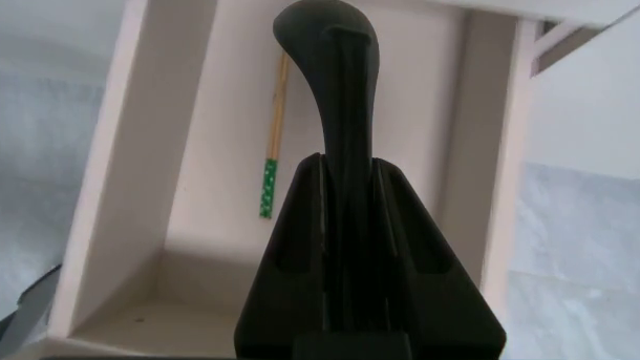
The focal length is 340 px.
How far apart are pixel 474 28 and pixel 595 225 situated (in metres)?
0.666

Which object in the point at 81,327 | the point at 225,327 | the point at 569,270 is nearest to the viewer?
the point at 81,327

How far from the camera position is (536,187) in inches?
31.28

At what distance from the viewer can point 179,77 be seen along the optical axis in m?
0.378

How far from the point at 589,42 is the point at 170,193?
17.71 inches

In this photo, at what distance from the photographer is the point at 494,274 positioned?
292mm

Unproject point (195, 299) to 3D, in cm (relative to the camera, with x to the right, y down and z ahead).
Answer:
(-14.8, 14.3, 41.2)

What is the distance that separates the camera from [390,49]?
44.2cm

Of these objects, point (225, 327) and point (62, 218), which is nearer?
point (225, 327)

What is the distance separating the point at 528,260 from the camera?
0.791 meters

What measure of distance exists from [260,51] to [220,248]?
251 mm

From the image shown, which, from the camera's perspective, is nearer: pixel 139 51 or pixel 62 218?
pixel 139 51

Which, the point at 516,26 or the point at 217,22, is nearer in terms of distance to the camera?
the point at 516,26

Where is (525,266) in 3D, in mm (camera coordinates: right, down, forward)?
(475, 200, 791)

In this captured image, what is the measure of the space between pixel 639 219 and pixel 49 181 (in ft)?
4.606

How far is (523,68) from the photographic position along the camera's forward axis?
307 mm

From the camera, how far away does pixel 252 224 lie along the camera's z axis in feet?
1.372

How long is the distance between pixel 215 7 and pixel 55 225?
2.389 ft

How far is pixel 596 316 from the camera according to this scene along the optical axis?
2.563 feet

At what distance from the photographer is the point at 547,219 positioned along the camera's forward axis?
79.2 cm

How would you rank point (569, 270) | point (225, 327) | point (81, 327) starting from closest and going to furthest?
point (81, 327), point (225, 327), point (569, 270)

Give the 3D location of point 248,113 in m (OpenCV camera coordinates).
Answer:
(-0.090, -0.083, 0.430)

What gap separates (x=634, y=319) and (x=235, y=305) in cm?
91.2
